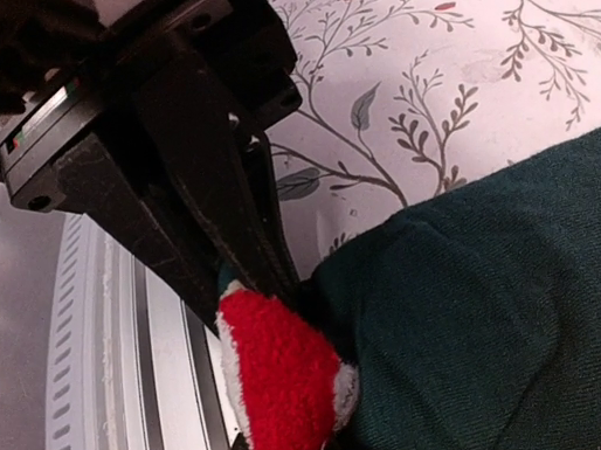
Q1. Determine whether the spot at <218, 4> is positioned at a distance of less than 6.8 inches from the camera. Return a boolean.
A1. true

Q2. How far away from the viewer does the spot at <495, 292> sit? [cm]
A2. 8.1 centimeters

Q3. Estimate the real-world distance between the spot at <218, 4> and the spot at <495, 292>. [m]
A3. 0.100 meters

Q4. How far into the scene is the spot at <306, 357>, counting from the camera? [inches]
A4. 3.2 inches

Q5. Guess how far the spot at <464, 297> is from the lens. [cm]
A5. 8.5 centimeters

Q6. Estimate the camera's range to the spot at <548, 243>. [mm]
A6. 81 millimeters

